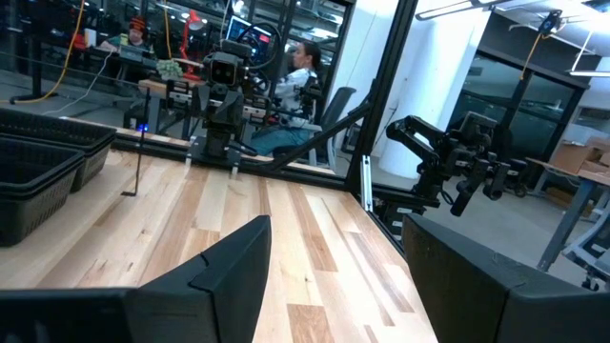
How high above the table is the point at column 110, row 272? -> 0.0cm
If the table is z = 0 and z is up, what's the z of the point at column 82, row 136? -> 9.8cm
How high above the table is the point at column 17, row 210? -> 9.6cm
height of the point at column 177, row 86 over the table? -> 18.0cm
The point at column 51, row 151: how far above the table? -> 11.1cm
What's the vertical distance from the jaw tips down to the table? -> 21.4cm
